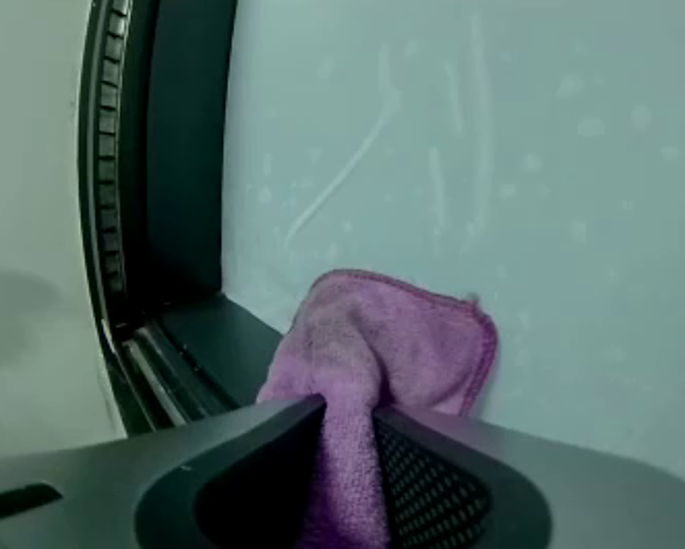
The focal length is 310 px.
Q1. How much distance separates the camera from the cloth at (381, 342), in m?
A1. 0.119m

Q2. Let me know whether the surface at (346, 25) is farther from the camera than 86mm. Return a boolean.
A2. True

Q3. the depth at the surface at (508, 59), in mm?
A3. 81mm

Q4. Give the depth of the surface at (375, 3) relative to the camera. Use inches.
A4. 4.2in

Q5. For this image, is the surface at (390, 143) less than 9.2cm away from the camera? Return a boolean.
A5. False

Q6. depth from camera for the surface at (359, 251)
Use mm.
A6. 141mm

